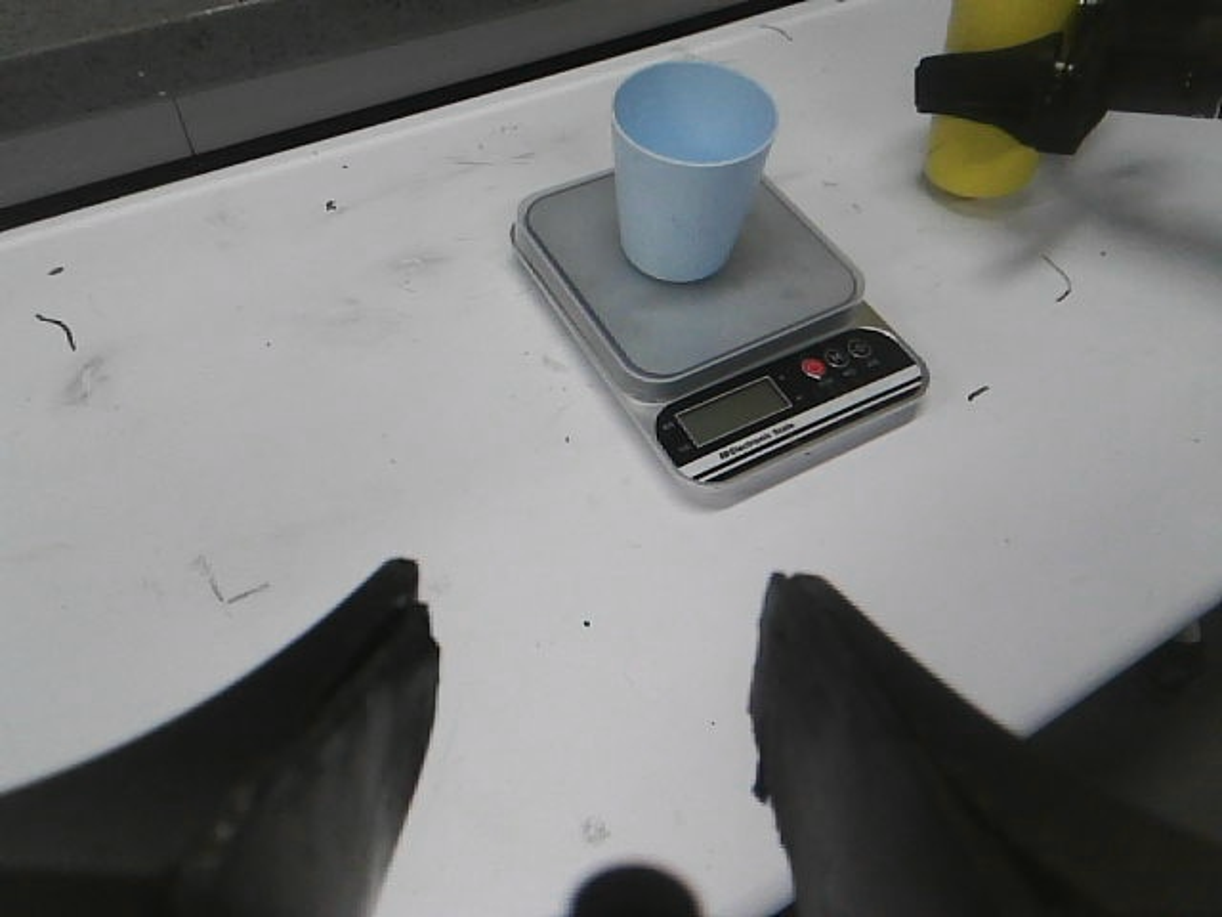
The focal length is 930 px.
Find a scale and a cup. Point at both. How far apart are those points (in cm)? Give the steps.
Scale: at (753, 371), depth ≈ 45.6 cm
Cup: at (694, 132), depth ≈ 45.6 cm
Difference in the image plane ≈ 11.9 cm
Depth difference = 45.6 − 45.6 = 0.0 cm
Straight-line distance = √(difference in the image plane² + depth difference²) = √(11.9² + 0.0²) = 11.9 cm
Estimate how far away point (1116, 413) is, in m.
0.48
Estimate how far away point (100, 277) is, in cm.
50.3
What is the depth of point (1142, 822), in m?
0.07
